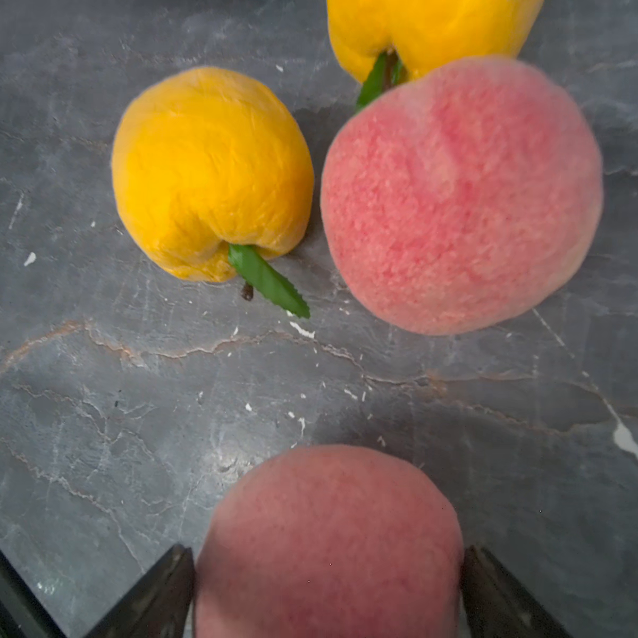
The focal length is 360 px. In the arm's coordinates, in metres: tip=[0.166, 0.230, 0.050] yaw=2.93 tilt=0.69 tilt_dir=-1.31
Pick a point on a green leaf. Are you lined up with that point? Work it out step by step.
Green leaf: pixel (252, 267)
Where the gripper would land if it went straight down: (348, 524)
Offset right in the picture ≈ -0.047 m
Offset up in the picture ≈ 0.076 m
Picture right, in the arm's axes = (cos(yaw), sin(yaw)) = (cos(2.93), sin(2.93)) = (-0.978, 0.210)
Picture up, in the arm's axes = (-sin(yaw), cos(yaw)) = (-0.210, -0.978)
Move = offset right × picture right + offset up × picture up = -0.047 × (-0.978, 0.210) + 0.076 × (-0.210, -0.978) = (0.030, -0.084) m
Target = tip + move = (0.166, 0.230) + (0.030, -0.084) = (0.196, 0.146) m
Length of the move = √(0.030² + (-0.084)²) = 0.089 m
Lined up (within 0.02 m)? 0.089 ≥ 0.02, so no
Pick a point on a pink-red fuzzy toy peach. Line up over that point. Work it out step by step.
Pink-red fuzzy toy peach: pixel (462, 176)
Where the gripper would land if it went straight down: (348, 524)
Offset right in the picture ≈ 0.031 m
Offset up in the picture ≈ 0.079 m
Picture right, in the arm's axes = (cos(yaw), sin(yaw)) = (cos(2.93), sin(2.93)) = (-0.978, 0.210)
Picture up, in the arm's axes = (-sin(yaw), cos(yaw)) = (-0.210, -0.978)
Move = offset right × picture right + offset up × picture up = 0.031 × (-0.978, 0.210) + 0.079 × (-0.210, -0.978) = (-0.047, -0.071) m
Target = tip + move = (0.166, 0.230) + (-0.047, -0.071) = (0.119, 0.159) m
Length of the move = √((-0.047)² + (-0.071)²) = 0.085 m
Lined up already (within 0.02 m)? 0.085 ≥ 0.02, so no
